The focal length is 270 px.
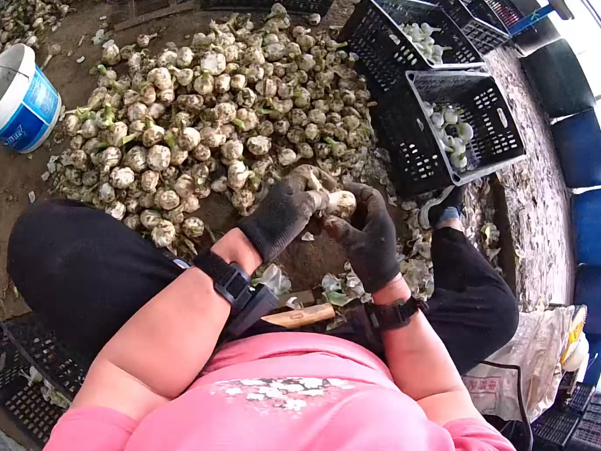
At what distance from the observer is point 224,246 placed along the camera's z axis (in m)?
0.27

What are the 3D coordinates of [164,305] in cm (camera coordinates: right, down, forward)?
(-13.0, 7.5, 22.7)

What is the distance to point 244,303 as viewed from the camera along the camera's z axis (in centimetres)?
28.6

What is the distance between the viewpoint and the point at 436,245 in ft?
2.18

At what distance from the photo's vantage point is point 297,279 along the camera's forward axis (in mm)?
667

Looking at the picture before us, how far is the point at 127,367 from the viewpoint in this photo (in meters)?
0.19

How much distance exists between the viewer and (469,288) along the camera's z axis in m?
0.44

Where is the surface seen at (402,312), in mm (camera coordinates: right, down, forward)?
(131, 109, 315)

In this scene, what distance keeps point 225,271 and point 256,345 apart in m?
0.10

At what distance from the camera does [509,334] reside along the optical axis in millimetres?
383

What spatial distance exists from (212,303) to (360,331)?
215 millimetres

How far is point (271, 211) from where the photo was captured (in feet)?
0.93

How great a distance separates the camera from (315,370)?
9.57 inches

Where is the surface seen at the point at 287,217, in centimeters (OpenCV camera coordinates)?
(-1.3, -0.8, 28.2)

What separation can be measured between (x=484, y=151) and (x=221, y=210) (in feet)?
2.87
